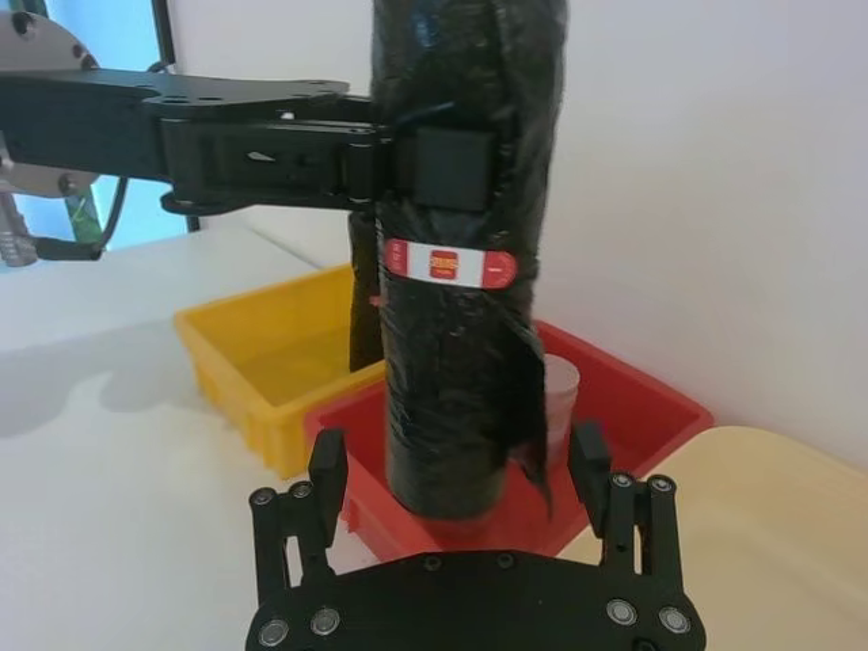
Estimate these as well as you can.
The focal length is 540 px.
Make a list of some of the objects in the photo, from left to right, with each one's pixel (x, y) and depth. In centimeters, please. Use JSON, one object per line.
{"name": "yellow plastic bin", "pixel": [266, 358], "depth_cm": 52.3}
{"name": "clear plastic cup", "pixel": [562, 377], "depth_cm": 39.0}
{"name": "red plastic bin", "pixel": [643, 419], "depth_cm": 41.8}
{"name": "beige plastic tray", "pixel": [773, 529], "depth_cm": 36.8}

